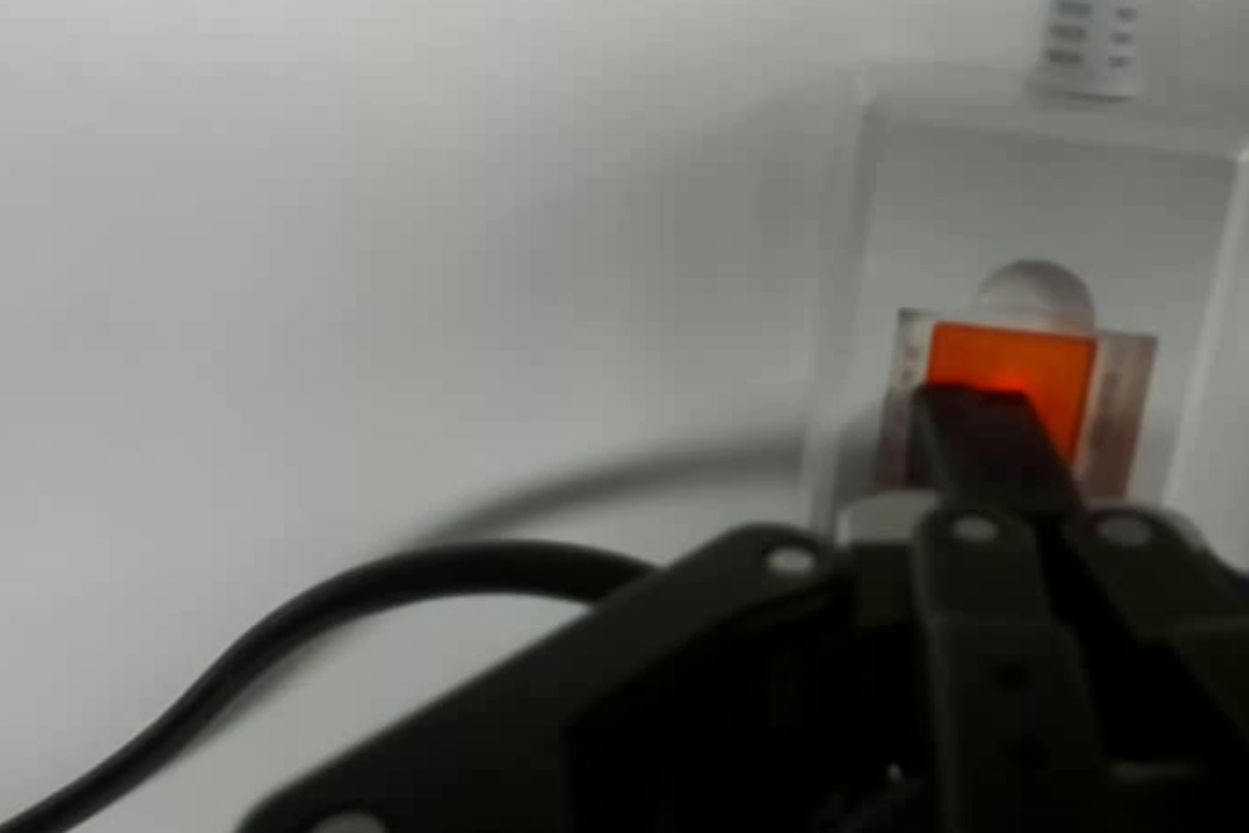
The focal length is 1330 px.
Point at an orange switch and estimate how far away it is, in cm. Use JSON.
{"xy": [1000, 360], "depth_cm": 17.0}
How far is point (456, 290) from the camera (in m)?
0.21
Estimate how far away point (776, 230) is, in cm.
20.6
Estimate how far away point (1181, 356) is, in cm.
17.0
